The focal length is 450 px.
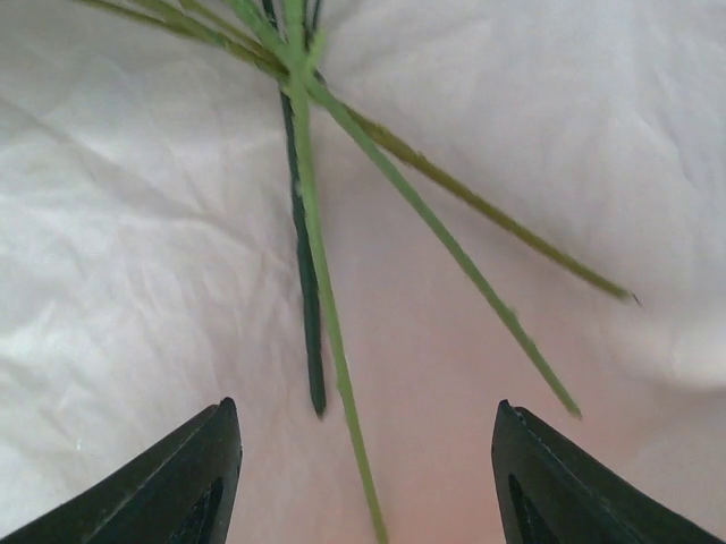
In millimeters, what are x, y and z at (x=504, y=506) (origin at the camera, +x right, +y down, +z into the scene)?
(28, 45, 87)

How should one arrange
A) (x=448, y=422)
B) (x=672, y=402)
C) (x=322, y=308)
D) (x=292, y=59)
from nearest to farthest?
(x=292, y=59), (x=322, y=308), (x=448, y=422), (x=672, y=402)

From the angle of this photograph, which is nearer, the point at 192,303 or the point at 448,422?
the point at 192,303

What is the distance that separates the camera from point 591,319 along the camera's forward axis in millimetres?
225

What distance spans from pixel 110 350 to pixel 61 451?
47 millimetres

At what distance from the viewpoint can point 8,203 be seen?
0.162 metres

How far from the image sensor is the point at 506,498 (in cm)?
8.6

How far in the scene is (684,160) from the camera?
212 mm

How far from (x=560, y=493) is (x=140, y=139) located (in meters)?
0.177

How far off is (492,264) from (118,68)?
0.174 metres

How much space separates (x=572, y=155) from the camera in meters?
0.201

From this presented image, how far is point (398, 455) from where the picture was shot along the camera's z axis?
218mm

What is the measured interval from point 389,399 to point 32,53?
0.199 meters

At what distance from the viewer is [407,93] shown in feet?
0.619

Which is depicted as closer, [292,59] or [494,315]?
[292,59]

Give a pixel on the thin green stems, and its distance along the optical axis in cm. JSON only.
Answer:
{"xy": [301, 228], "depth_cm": 18.7}

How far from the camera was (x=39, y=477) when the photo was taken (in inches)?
7.08

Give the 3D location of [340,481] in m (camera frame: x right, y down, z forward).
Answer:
(-0.011, 0.099, 0.213)
